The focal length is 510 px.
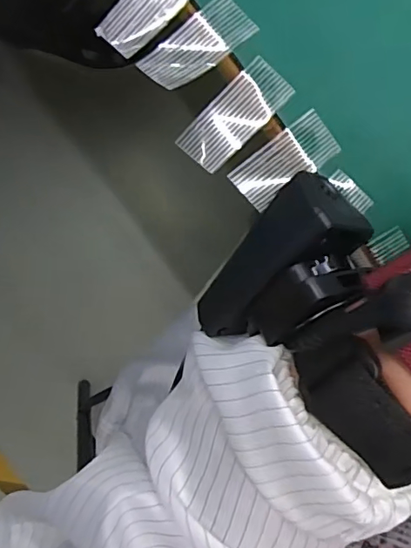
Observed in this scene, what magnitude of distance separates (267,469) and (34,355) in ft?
3.51

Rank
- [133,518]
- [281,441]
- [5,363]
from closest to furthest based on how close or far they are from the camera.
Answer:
1. [281,441]
2. [133,518]
3. [5,363]

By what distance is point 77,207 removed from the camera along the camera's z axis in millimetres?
1494

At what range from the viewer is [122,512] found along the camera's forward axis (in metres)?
0.19

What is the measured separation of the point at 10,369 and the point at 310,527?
39.94 inches

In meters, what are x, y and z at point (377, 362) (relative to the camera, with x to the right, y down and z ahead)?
(0.052, 0.027, 0.156)

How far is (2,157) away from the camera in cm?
121.8

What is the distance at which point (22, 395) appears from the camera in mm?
1152

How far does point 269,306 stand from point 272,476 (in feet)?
0.19

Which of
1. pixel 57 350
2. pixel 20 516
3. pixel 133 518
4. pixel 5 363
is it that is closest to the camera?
pixel 133 518

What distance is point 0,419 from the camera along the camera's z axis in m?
1.13

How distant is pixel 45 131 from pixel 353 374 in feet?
4.18

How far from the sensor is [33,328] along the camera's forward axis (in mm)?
1148

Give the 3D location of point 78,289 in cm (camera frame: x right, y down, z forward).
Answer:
(-29.9, 3.7, 122.2)

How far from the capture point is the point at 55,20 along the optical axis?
1.906 feet

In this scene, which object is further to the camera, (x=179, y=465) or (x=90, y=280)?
(x=90, y=280)

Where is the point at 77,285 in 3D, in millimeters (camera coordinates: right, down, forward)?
(-297, 26, 1198)

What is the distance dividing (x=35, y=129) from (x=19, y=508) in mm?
1184

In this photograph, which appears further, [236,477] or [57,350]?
[57,350]

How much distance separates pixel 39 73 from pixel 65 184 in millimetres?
628

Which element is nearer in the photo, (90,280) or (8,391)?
(8,391)

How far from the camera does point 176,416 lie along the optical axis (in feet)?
0.68

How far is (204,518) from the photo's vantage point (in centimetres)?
18.9
